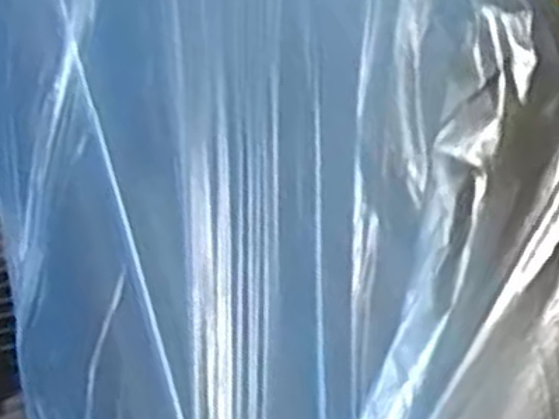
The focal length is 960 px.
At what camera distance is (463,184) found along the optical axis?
0.503 metres

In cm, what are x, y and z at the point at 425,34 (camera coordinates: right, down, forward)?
(8.3, -10.0, 55.4)

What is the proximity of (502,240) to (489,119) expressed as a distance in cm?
6.9

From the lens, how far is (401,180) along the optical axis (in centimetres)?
54.2

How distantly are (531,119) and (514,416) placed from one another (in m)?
0.146

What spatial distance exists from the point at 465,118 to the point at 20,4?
2.865 feet

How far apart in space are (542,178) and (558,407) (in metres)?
0.107

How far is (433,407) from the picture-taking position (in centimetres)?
46.4

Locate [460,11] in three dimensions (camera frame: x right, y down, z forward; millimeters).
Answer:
(98, -108, 533)

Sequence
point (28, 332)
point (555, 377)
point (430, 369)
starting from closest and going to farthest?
1. point (555, 377)
2. point (430, 369)
3. point (28, 332)

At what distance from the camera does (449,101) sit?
0.516 meters

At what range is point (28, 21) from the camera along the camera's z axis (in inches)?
48.79

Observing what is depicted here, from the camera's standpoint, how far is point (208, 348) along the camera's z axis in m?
0.671

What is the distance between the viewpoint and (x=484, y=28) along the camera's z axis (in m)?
0.509

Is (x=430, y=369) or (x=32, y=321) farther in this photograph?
(x=32, y=321)

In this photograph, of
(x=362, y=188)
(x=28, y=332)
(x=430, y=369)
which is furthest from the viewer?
(x=28, y=332)

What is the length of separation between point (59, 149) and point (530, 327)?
57.2 centimetres

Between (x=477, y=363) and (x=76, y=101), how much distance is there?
0.550 metres

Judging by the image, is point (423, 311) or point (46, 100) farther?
point (46, 100)

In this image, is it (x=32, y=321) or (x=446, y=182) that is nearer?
(x=446, y=182)

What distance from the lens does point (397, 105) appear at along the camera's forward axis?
556mm

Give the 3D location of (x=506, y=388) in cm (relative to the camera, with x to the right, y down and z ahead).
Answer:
(10.1, 8.0, 44.4)

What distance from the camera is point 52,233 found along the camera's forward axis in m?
0.899
